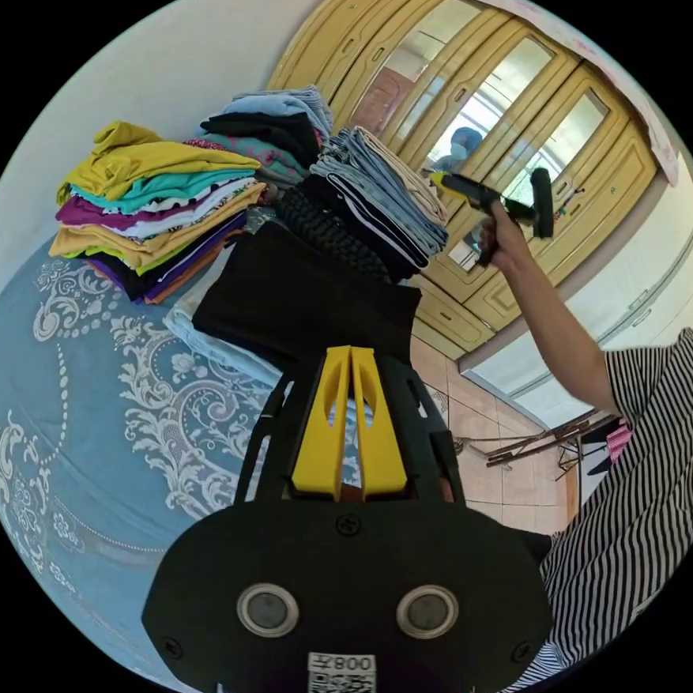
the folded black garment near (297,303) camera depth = 41.3 centimeters.
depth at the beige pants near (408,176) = 52.8 centimeters.
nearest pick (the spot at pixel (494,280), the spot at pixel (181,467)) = The spot at pixel (181,467).
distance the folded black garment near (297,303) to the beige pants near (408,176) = 51.0 centimeters.
